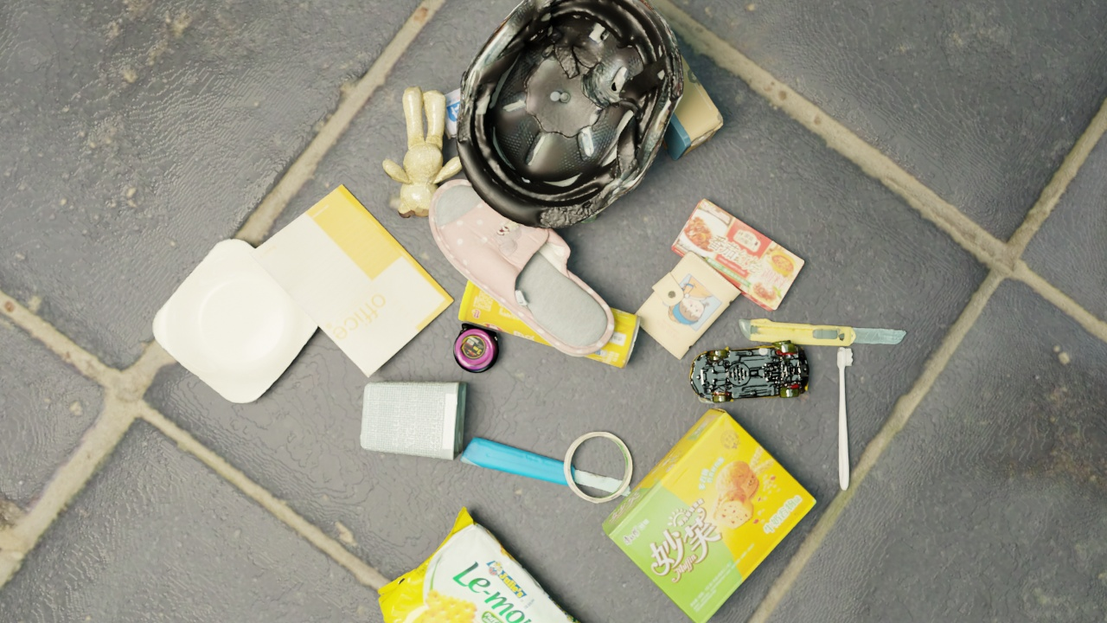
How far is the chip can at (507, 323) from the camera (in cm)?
97.0
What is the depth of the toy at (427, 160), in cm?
95.8
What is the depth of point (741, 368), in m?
0.972
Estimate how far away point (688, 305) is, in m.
0.982
